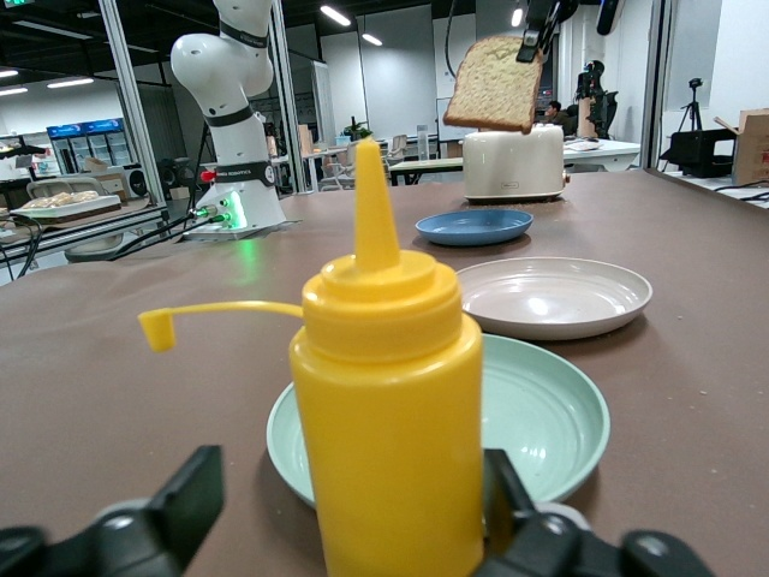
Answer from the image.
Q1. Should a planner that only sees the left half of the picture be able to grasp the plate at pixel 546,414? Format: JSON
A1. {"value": "no"}

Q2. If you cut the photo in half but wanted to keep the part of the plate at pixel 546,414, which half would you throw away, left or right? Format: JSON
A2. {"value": "left"}

